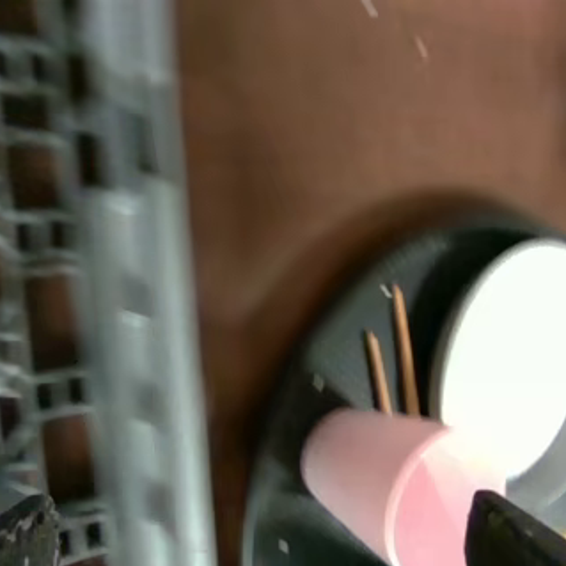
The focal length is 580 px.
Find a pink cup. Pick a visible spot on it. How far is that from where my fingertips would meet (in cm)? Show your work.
Where the fingertips would meet: at (259, 524), depth ≈ 9.5 cm
Pink cup: at (396, 471), depth ≈ 25.3 cm
Ahead = object depth − fingertip depth = 25.3 − 9.5 = 15.8 cm
Right of the fingertips ≈ 5.9 cm
Down from the fingertips ≈ 3.3 cm
Total distance = √(ahead² + right² + down²) = √(15.8² + 5.9² + 3.3²) = 17.2 cm
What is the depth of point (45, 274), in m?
0.24
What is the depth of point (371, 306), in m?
0.34
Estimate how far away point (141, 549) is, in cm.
22.9
